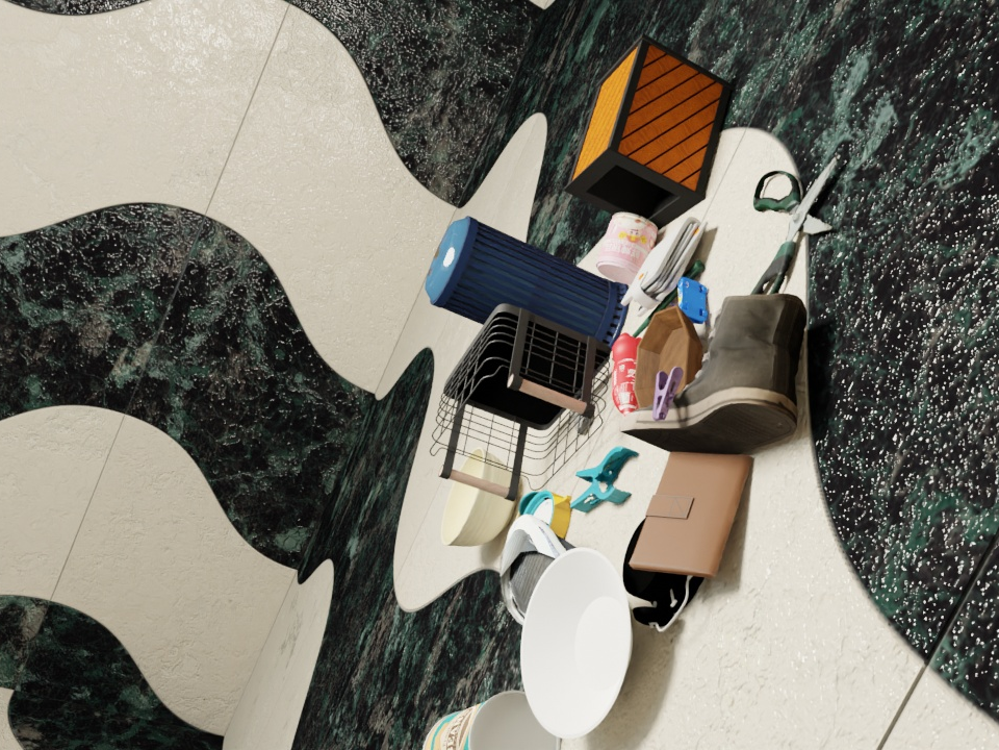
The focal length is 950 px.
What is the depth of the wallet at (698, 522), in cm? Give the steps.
Opposite edges: (710, 454), (671, 573)
True span ≈ 11.2 cm
Apparent span = √((710 - 671)² + (573 - 454)²) = 125 px
Depth = focal length × true span / apparent span = 950 × 11.2 / 125 = 85.1 cm
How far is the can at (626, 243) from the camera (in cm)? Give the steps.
Opposite edges: (640, 215), (609, 280)
True span ≈ 9.6 cm
Apparent span = √((640 - 609)² + (280 - 215)²) = 72 px
Depth = focal length × true span / apparent span = 950 × 9.6 / 72 = 126.7 cm
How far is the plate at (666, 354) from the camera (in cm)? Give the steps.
Opposite edges: (660, 310), (650, 408)
True span ≈ 10.7 cm
Apparent span = √((660 - 650)² + (408 - 310)²) = 99 px
Depth = focal length × true span / apparent span = 950 × 10.7 / 99 = 102.7 cm
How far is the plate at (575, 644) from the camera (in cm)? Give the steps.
Opposite edges: (576, 547), (575, 738)
True span ≈ 18.2 cm
Apparent span = √((576 - 575)² + (738 - 547)²) = 191 px
Depth = focal length × true span / apparent span = 950 × 18.2 / 191 = 90.5 cm
